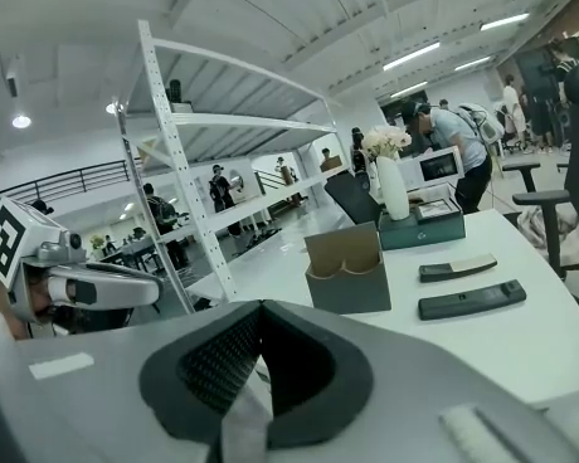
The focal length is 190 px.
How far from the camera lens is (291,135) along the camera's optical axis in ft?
4.870

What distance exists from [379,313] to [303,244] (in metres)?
0.570

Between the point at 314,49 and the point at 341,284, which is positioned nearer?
the point at 341,284

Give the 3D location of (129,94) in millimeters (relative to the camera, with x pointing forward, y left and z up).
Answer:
(669, 879, 746)

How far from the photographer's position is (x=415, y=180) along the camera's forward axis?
4.520 ft

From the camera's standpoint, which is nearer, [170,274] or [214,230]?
[214,230]

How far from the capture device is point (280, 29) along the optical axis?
160.1 centimetres

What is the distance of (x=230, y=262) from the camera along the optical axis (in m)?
1.349

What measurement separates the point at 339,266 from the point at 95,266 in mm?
429

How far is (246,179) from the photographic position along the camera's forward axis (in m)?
4.406

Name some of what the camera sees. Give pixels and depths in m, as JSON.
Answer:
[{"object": "holder", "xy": [349, 264], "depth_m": 0.419}]

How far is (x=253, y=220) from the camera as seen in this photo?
425.7 cm

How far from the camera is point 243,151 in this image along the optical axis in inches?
58.81

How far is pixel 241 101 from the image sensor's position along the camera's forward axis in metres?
1.356

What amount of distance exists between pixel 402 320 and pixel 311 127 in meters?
1.533

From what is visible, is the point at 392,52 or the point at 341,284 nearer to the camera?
the point at 341,284

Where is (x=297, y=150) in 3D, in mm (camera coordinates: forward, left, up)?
(2371, -125, 1063)

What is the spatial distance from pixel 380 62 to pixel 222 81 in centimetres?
420.3
